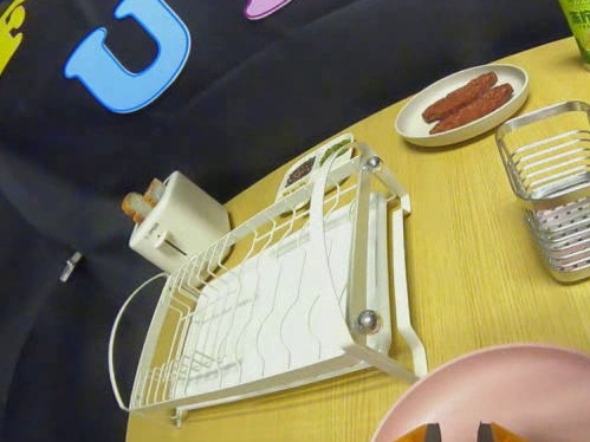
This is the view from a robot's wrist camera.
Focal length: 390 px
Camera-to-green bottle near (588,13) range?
29.5 centimetres
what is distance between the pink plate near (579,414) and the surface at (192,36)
88.4 centimetres
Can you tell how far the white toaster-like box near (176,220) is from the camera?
63.2 centimetres
